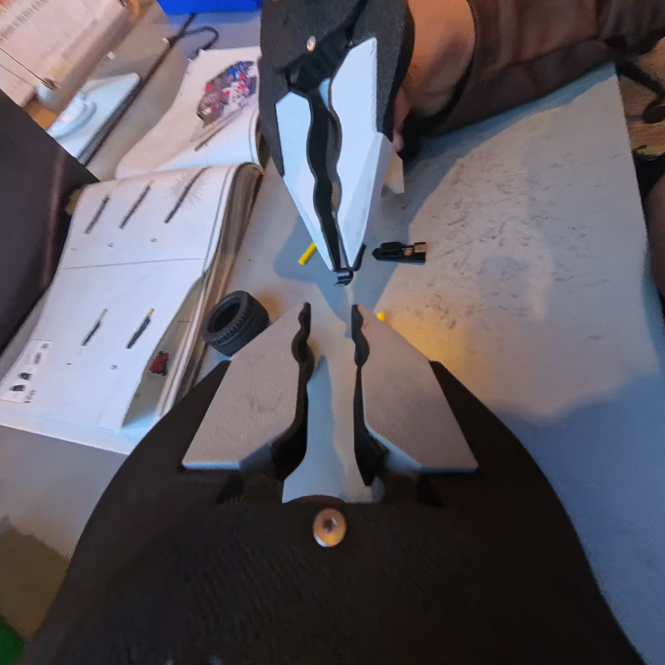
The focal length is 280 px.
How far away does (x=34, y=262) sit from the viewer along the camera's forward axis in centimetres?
28.3

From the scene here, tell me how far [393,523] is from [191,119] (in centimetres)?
46.6

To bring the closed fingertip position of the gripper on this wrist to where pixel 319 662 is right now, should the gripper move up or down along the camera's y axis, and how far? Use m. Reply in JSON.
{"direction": "down", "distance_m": 0.058}

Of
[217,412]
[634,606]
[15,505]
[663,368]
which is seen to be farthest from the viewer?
[15,505]

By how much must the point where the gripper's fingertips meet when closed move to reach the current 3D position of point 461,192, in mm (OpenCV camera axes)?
(98, -91, 60)

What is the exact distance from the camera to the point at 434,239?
0.665 ft

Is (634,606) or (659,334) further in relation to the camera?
(659,334)

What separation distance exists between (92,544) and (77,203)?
1.285ft

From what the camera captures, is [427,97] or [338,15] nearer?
[338,15]

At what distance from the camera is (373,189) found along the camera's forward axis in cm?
14.3

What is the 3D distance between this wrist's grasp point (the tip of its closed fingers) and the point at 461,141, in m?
0.20

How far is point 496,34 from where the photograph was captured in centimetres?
19.4

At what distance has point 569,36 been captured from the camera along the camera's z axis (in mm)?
200

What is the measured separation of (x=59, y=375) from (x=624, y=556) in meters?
0.37

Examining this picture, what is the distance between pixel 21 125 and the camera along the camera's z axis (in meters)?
0.26

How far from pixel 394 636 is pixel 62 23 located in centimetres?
61.9

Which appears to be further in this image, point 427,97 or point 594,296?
point 427,97

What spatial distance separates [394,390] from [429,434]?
16 mm

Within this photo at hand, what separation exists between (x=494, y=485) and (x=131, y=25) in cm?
67.4

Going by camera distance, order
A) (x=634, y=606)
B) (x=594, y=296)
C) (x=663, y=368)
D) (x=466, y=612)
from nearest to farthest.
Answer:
(x=466, y=612) < (x=634, y=606) < (x=663, y=368) < (x=594, y=296)

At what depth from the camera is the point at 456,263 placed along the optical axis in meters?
0.19

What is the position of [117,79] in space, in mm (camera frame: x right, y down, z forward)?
(-366, -431, 476)

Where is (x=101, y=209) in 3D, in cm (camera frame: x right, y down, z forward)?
(-23.1, -12.2, 27.8)

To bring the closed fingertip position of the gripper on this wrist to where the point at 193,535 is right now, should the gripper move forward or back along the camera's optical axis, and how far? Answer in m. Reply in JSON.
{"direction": "back", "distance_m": 0.104}

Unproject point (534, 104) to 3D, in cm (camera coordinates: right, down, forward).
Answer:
(16.7, -18.8, 23.0)

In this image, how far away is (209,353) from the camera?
21.2cm

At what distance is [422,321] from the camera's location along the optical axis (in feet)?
0.59
